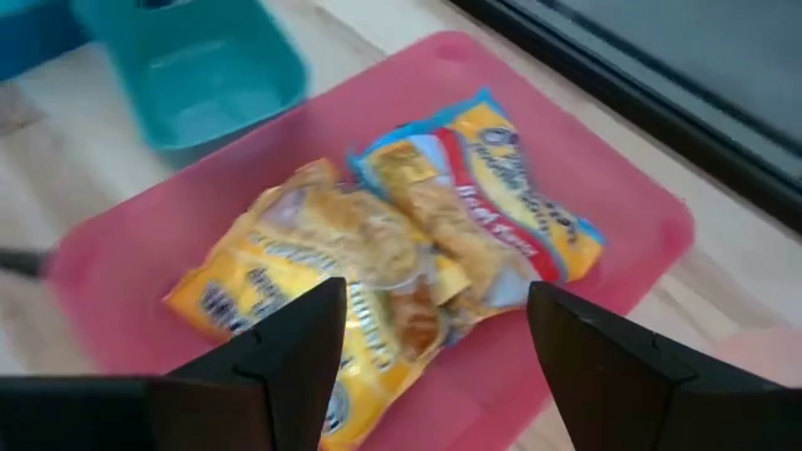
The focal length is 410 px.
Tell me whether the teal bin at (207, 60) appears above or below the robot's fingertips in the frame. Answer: The teal bin at (207, 60) appears above the robot's fingertips in the frame.
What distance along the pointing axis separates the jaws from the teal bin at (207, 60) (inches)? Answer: Around 9.7 in to go.
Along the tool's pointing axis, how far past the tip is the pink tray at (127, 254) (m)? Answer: The pink tray at (127, 254): 0.088 m.
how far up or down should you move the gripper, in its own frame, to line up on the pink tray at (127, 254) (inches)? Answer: In the gripper's own frame, the vertical correction needed to align with the pink tray at (127, 254) is 1.1 in down.
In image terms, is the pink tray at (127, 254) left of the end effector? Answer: Yes.
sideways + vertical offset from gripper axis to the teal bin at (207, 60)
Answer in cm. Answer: In the tool frame, pointing the fingers straight at the teal bin at (207, 60) calls for a shift of 16.2 cm to the left and 6.6 cm up.
